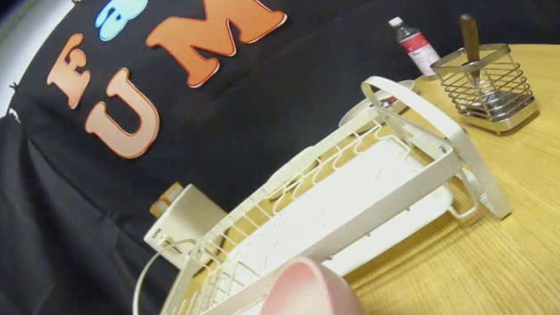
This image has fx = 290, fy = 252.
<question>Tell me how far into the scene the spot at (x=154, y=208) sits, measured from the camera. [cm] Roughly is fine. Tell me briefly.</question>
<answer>Its depth is about 66 cm.</answer>
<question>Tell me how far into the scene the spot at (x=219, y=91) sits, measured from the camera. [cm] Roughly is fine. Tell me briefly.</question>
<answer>Its depth is about 83 cm.</answer>
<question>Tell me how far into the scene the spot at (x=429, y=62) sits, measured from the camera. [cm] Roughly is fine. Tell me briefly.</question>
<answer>Its depth is about 57 cm.</answer>
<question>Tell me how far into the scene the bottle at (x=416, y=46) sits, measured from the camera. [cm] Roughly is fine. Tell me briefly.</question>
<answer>Its depth is about 56 cm.</answer>
